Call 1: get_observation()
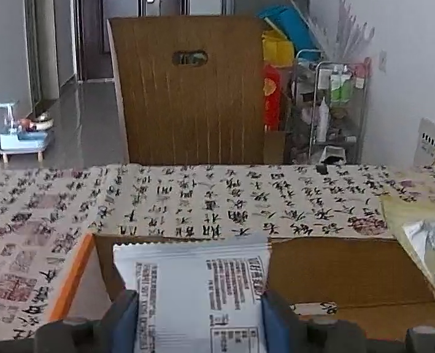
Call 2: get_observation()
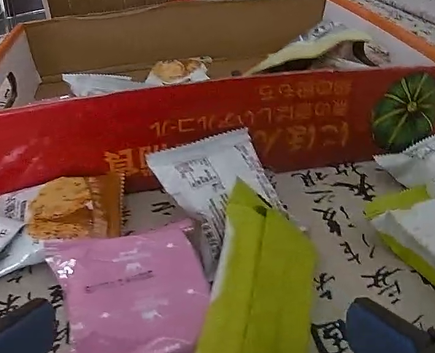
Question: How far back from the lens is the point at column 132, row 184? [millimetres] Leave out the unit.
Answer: 278

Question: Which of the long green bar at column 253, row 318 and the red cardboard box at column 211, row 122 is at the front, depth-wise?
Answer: long green bar

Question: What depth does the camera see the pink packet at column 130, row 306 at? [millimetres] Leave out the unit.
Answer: 179

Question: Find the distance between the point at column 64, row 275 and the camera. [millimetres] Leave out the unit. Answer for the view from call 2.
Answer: 195

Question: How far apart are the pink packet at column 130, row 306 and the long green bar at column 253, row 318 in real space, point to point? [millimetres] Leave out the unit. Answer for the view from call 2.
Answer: 53

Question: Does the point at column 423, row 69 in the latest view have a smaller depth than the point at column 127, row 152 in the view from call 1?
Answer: Yes

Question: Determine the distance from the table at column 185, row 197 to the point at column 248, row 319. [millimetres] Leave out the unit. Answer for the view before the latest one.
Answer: 410

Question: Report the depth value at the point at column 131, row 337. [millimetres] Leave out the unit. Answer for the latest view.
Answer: 167

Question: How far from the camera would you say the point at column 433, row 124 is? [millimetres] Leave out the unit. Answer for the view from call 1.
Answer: 1439

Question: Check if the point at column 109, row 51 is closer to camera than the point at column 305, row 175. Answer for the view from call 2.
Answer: No

